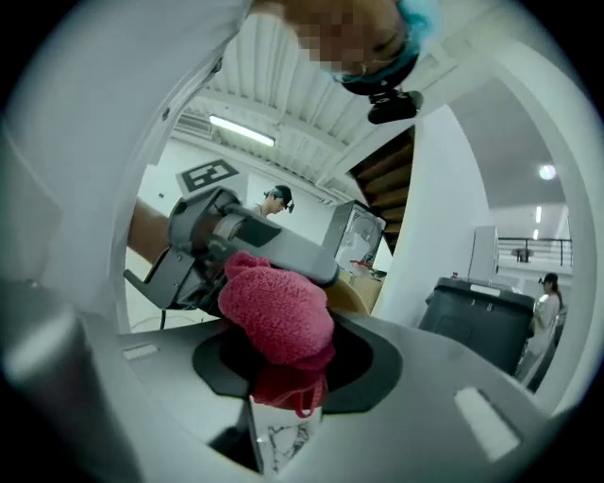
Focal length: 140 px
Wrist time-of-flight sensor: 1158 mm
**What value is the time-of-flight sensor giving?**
1158 mm

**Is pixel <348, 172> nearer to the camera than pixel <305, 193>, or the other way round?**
pixel <348, 172>

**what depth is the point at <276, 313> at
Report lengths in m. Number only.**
0.07

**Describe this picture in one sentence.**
A fisheye view from a gripper shows a fuzzy pinkish-red item close to the camera, with a grey device behind it and people in a bright white room with a corrugated ceiling.

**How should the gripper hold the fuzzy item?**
Close gently around its thick middle, since it looks soft and will squash, and lift it slowly.

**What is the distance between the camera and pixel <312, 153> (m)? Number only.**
2.36

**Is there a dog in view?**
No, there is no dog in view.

